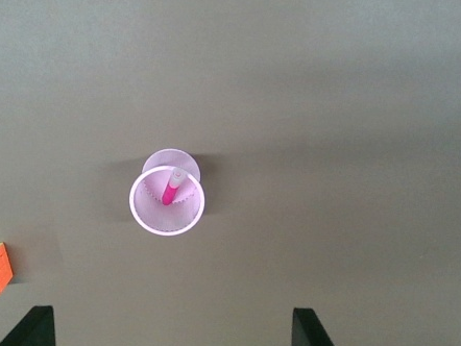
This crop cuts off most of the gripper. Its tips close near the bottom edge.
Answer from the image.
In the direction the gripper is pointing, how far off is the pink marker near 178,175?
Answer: 0.307 m from the fingertips.
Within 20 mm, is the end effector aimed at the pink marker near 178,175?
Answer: No
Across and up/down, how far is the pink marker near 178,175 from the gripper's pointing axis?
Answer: The gripper should go 0.014 m left and 0.040 m up.
